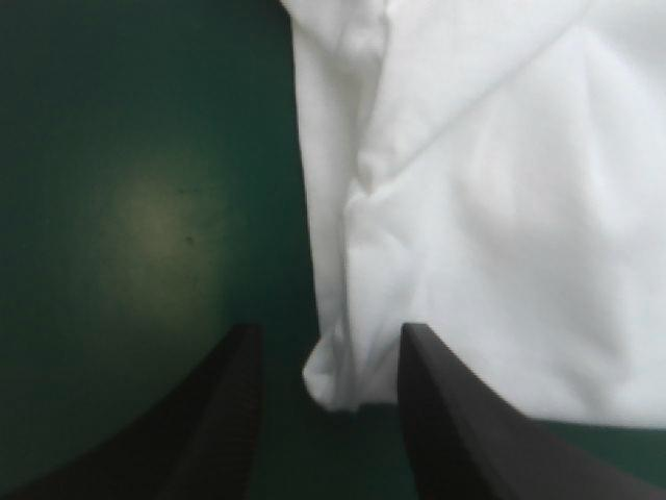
**Compute the norm of the vector from the spot at pixel (411, 361) to the spot at pixel (269, 425). [millimeters]**
59mm.

**ok so the spot at pixel (197, 279) and the spot at pixel (411, 361), which one is further away from the camera in this shot**
The spot at pixel (197, 279).

**how far away is the spot at pixel (534, 104) from the camera in this shot
[millimeters]**
126mm.

**If I drew a straight line from the spot at pixel (449, 365) to the spot at pixel (617, 275), how long would it be, in millimeters?**
58mm.

**Estimate depth: the spot at pixel (617, 275). [millimeters]**
126mm.

**Which is the closer of the two, the spot at pixel (310, 156) or the spot at pixel (449, 365)?**
The spot at pixel (449, 365).

